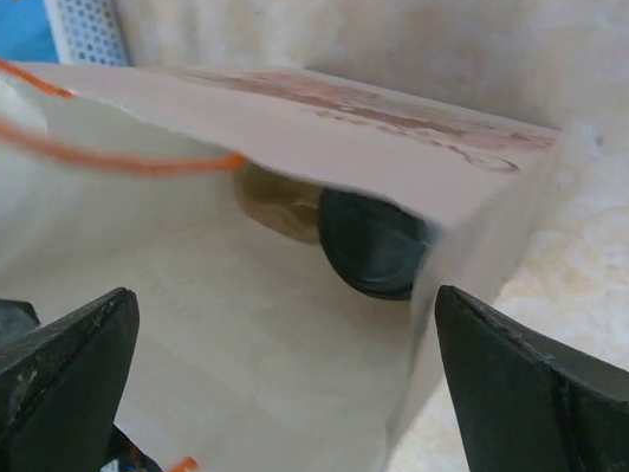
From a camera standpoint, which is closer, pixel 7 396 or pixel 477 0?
pixel 7 396

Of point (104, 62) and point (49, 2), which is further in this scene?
point (104, 62)

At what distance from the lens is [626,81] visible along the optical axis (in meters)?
0.32

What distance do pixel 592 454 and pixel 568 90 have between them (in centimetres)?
31.4

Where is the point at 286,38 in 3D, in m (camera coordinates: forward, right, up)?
(0.424, -0.023, 0.166)

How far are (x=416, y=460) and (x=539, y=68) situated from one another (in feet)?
1.07

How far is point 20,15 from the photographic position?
0.46m

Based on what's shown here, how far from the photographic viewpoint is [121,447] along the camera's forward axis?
24.50 inches

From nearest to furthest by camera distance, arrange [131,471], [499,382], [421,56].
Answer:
[499,382], [421,56], [131,471]

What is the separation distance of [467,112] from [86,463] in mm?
318

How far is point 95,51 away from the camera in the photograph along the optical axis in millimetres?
454

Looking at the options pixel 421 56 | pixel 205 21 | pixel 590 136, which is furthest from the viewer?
pixel 205 21

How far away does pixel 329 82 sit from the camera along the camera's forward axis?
1.185ft

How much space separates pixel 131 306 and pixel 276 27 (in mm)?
348

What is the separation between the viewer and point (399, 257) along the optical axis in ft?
0.89

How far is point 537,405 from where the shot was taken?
0.291 ft

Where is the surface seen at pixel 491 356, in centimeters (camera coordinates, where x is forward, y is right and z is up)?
(10.8, 3.7, -2.5)

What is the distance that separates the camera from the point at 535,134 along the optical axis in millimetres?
318

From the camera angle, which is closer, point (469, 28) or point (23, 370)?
point (23, 370)

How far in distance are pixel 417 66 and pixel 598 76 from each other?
119mm

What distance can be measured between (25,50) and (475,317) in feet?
1.69

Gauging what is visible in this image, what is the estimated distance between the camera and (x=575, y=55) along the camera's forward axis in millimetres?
326

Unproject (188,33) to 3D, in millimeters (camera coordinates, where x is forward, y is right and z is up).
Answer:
(474, -119, 191)
